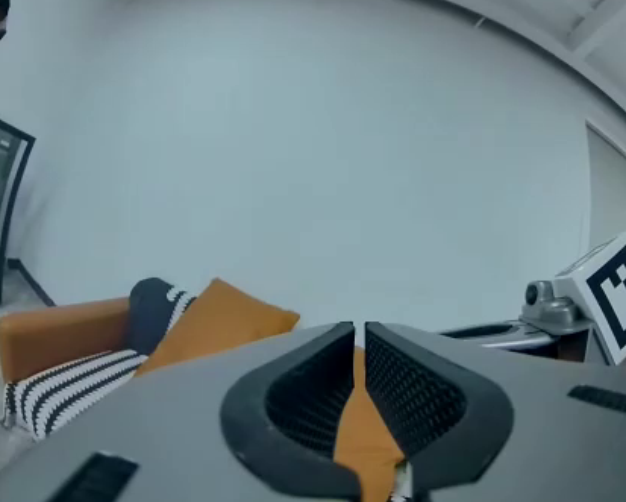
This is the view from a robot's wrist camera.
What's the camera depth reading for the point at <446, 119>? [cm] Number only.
89.0
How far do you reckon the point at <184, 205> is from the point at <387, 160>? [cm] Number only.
96.9
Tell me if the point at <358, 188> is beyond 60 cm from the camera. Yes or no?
yes
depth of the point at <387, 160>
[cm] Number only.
93.1
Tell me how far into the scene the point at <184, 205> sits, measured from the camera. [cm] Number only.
103.2
